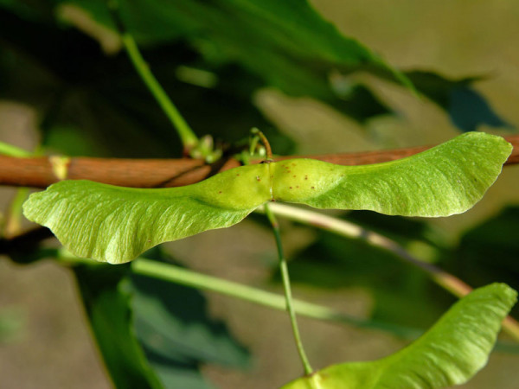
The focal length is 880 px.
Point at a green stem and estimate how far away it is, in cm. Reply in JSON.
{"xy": [288, 292], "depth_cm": 15.7}
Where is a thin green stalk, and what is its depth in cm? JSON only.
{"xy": [254, 295], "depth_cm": 20.1}
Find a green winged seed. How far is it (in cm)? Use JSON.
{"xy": [259, 184], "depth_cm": 14.1}
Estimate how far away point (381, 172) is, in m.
0.142
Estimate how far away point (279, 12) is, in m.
0.187
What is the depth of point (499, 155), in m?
0.140
